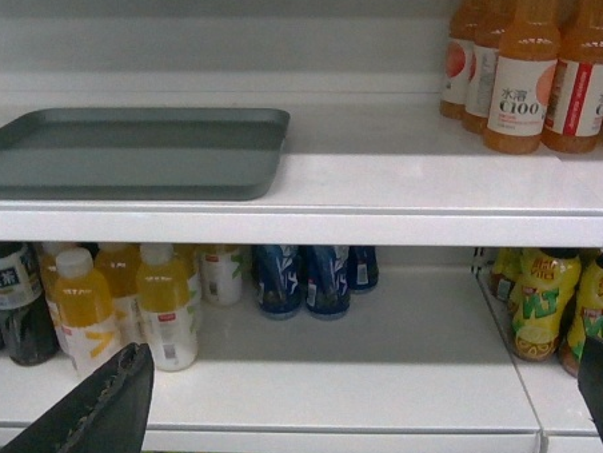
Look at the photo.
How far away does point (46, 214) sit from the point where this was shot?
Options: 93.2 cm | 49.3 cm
49.3 cm
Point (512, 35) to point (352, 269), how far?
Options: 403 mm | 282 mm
403 mm
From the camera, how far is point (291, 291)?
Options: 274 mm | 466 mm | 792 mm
792 mm
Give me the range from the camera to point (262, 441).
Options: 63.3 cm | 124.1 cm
63.3 cm
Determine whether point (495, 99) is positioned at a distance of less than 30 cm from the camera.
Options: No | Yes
No
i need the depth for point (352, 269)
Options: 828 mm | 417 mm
828 mm
